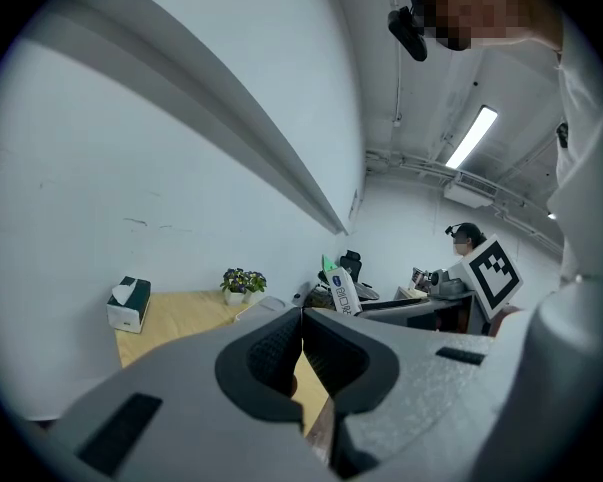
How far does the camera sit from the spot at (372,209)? 311.4 centimeters
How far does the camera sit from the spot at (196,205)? 48.3 centimeters
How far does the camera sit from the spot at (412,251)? 276.2 centimeters
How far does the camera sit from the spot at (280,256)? 115.7 centimeters
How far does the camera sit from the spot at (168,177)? 36.1 centimeters
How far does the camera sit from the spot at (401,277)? 278.4 centimeters
